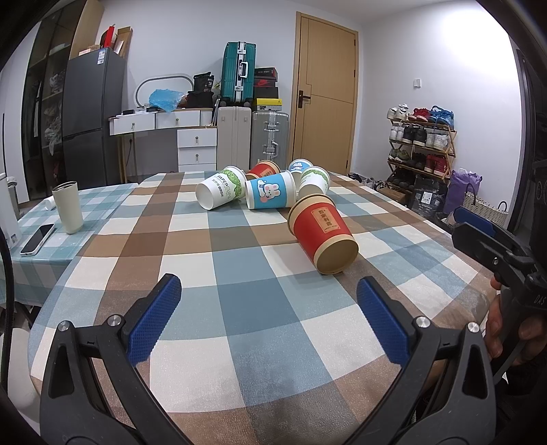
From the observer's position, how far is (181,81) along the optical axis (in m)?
1.717

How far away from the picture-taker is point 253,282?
0.217 metres

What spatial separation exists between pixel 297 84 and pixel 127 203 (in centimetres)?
246.2

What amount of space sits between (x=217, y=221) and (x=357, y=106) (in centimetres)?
302.2

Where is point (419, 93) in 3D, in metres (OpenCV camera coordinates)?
(1.649, -1.339, 1.569)

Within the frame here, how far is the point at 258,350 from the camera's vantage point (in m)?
0.142

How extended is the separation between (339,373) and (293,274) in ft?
0.424

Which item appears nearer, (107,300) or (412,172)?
(107,300)

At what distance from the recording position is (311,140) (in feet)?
8.295

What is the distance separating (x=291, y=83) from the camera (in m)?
2.156

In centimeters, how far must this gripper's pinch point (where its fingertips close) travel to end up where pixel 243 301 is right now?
8.2

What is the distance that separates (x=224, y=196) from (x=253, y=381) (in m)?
0.315

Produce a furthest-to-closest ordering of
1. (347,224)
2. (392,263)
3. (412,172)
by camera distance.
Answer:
(412,172) → (347,224) → (392,263)

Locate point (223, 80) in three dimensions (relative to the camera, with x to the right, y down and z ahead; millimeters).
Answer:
(-413, -1223, 1603)

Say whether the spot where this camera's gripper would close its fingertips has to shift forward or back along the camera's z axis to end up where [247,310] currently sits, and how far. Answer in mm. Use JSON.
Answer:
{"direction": "forward", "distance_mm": 50}

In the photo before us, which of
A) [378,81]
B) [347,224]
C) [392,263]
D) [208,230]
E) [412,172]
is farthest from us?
[378,81]

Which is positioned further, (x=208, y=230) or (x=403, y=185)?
(x=403, y=185)

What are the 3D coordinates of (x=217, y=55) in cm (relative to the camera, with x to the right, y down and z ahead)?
(-56.1, -173.5, 175.7)

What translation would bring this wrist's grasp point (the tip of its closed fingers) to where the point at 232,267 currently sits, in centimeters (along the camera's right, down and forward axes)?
(-4.3, 2.6, 10.7)

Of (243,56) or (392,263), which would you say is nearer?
(392,263)

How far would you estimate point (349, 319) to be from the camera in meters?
0.172

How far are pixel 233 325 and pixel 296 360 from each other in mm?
62

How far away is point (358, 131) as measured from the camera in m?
2.669

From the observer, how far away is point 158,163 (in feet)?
6.524

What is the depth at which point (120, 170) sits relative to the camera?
69.14 inches

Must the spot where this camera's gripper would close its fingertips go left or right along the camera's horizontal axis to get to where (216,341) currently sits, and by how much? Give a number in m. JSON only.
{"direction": "left", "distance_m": 0.043}

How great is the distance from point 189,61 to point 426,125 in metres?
2.446
